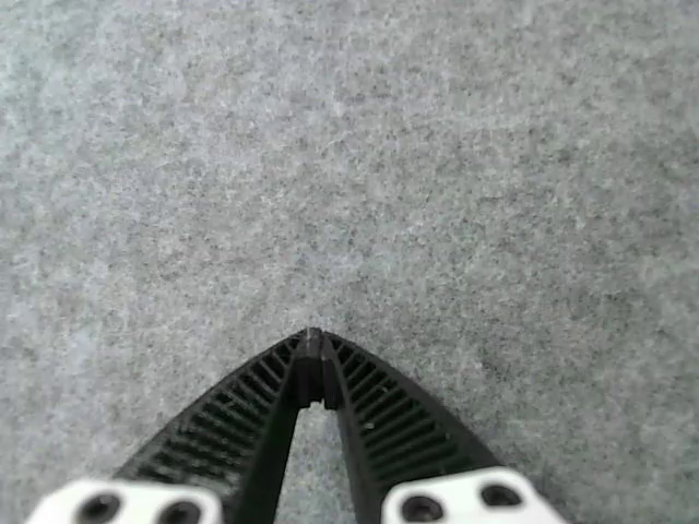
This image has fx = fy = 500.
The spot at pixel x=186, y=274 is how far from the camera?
Along the camera's viewing axis, the spot at pixel x=186, y=274 is 5.5 in out.
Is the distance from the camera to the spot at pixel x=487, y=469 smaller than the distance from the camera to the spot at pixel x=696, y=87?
yep
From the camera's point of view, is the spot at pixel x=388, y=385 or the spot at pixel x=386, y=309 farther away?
Of the spot at pixel x=386, y=309 and the spot at pixel x=388, y=385, the camera is farther from the spot at pixel x=386, y=309.
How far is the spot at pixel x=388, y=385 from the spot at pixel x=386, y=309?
Straight-line distance, the spot at pixel x=388, y=385 to the spot at pixel x=386, y=309: 1.2 in.
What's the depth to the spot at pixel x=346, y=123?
In this image, the depth of the spot at pixel x=346, y=123 is roughly 5.3 in.
